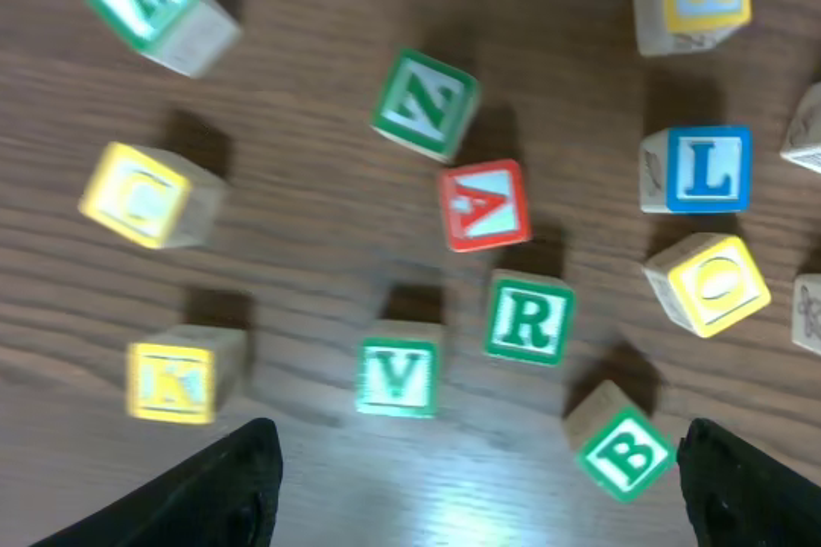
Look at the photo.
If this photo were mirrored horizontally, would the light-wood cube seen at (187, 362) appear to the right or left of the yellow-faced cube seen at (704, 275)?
right

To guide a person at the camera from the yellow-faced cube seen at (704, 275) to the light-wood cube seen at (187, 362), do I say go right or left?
left

